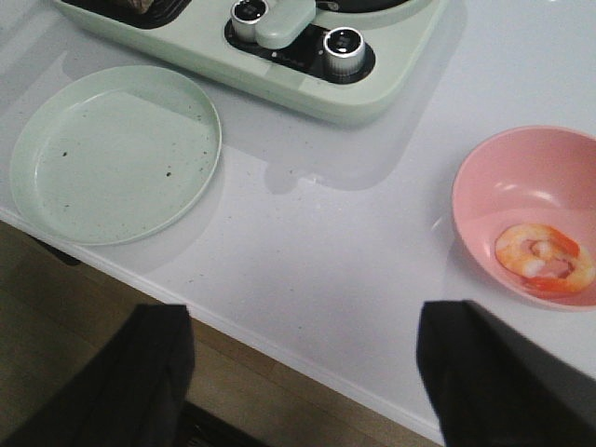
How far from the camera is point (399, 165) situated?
1.302 ft

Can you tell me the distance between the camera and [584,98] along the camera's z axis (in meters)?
0.414

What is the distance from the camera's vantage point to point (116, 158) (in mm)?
414

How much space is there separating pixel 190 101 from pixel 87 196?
126 mm

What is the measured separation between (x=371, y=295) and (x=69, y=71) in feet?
1.234

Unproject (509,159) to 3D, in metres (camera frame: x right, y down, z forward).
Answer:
(0.160, -0.039, 0.344)

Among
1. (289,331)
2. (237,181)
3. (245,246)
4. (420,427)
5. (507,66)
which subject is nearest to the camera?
(420,427)

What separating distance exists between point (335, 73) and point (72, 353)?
3.500 ft

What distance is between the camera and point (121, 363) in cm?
8.6

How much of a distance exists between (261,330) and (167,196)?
14.1cm

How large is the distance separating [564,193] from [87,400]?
36.3 cm

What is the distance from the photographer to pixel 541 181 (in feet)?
1.155

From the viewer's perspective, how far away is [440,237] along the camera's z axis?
0.365m

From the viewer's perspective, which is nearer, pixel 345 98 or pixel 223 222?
pixel 345 98

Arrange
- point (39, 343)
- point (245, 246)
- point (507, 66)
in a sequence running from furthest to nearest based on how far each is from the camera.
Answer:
1. point (39, 343)
2. point (507, 66)
3. point (245, 246)

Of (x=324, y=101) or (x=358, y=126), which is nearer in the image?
(x=324, y=101)

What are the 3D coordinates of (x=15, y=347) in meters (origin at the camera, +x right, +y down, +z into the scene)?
(-0.697, 0.336, 1.152)

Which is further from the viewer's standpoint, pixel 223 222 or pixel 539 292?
pixel 223 222

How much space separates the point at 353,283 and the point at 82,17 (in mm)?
351

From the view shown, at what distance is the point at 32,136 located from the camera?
41.9 cm

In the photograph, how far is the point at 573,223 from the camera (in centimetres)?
34.3

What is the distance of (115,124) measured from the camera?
431 mm

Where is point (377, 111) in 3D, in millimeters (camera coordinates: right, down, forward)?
(66, -81, 368)
